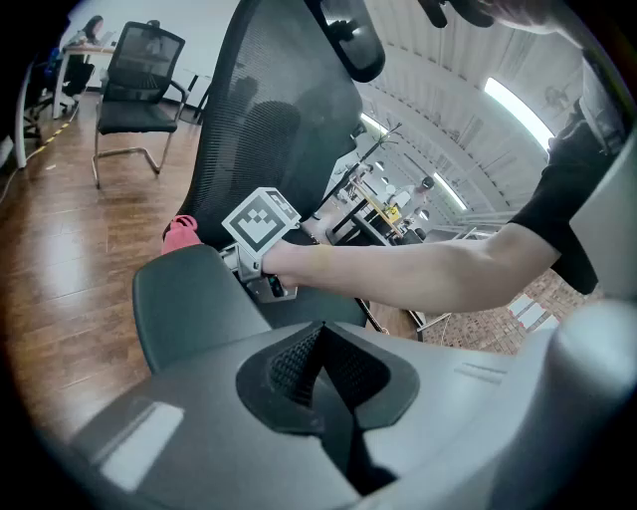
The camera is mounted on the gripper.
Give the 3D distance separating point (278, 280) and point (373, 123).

Approximately 4.58 meters

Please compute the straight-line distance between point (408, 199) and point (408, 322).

Approximately 1.59 meters

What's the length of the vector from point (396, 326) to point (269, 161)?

Approximately 1.91 meters

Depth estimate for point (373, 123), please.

Approximately 2.99 meters

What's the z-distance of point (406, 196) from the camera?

Approximately 1.31 meters

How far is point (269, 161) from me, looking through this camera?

Approximately 0.24 meters

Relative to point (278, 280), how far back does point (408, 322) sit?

Approximately 1.58 meters

